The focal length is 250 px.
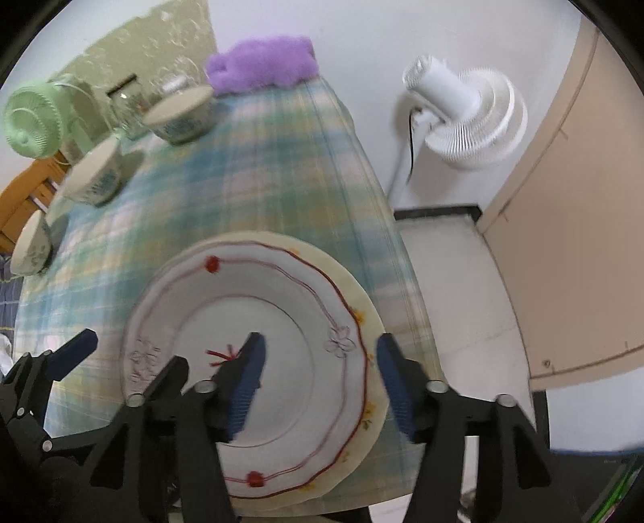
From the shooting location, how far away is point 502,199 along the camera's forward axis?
34.04 inches

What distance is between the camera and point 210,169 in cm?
28.5

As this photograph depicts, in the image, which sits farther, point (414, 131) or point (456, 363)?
point (456, 363)

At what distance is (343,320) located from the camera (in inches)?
6.03

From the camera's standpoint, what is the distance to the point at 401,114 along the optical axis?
57.7 cm

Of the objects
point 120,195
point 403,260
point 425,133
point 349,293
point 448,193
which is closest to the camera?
point 349,293

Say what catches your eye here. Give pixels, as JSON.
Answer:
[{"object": "beige door", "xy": [583, 241]}]

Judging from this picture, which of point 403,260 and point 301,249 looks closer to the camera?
point 301,249

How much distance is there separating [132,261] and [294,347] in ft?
0.73

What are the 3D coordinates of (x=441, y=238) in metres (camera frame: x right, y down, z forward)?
(0.583, -0.178, 1.080)

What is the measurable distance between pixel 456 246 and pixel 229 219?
43.69 inches

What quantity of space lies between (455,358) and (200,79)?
48.52 inches

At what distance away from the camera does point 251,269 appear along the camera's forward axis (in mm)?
173

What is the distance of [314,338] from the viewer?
6.32 inches

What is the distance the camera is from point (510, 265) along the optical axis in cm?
90.7

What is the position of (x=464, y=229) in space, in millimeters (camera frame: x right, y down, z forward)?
(738, -238, 1101)

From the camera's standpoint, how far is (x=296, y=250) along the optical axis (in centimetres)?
17.6

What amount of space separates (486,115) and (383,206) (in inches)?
14.63
